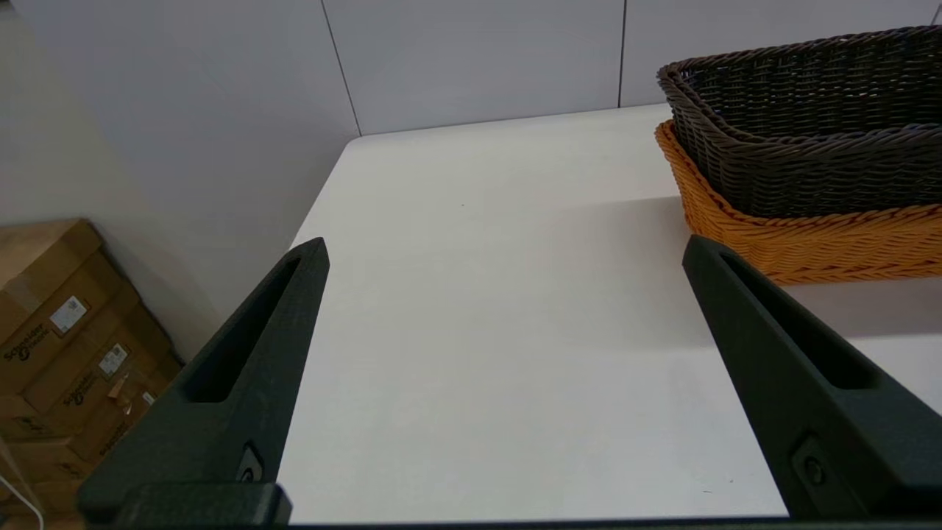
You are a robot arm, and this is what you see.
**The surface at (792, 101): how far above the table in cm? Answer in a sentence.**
The surface at (792, 101) is 9.6 cm above the table.

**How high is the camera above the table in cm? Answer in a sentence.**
The lens's height over the table is 29.4 cm.

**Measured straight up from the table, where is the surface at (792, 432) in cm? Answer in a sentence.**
The surface at (792, 432) is 21.7 cm above the table.

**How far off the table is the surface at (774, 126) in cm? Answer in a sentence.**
The surface at (774, 126) is 7.3 cm above the table.

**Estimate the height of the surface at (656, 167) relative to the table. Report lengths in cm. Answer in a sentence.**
Measured up from the table, the surface at (656, 167) is at 0.0 cm.

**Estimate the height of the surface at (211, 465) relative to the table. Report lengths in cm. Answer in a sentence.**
Relative to the table, the height of the surface at (211, 465) is 23.5 cm.

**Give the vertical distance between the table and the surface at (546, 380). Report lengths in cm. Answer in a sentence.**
The surface at (546, 380) is 0.0 cm above the table.

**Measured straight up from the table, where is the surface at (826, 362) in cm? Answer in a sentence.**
The surface at (826, 362) is 22.4 cm above the table.

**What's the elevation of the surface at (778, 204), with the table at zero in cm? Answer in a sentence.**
The surface at (778, 204) is 8.9 cm above the table.

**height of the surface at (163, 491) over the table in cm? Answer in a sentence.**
Measured up from the table, the surface at (163, 491) is at 23.8 cm.

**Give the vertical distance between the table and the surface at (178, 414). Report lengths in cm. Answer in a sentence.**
The surface at (178, 414) is 23.5 cm above the table.

